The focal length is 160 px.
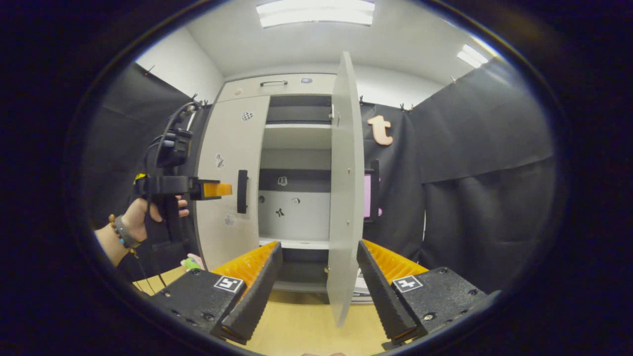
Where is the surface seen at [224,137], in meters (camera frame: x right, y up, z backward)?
(-0.329, 0.178, -0.473)

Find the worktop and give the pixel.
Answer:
[306,326]

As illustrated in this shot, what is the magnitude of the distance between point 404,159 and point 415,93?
3.116 ft

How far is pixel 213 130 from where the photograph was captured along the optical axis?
47.0 cm

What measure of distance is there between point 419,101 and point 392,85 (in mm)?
321

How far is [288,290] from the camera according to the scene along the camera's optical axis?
49.5 centimetres

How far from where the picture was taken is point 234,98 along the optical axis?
49.5 cm

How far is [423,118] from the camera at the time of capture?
35.92 inches

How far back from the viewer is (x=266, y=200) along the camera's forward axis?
77.0cm

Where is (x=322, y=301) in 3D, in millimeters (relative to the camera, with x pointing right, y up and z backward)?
(20, -586, -497)

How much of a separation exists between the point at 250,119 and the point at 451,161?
1.086 meters

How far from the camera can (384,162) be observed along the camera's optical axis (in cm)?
101.3

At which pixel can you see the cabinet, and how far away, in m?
(296,163), 0.781 m

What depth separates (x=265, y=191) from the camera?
2.540 feet

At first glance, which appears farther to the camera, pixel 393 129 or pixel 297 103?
pixel 393 129

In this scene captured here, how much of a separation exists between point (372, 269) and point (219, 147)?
57.5 cm

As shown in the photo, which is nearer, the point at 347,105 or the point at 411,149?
the point at 347,105

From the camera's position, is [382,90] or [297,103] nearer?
[297,103]

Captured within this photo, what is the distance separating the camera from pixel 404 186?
0.990 metres
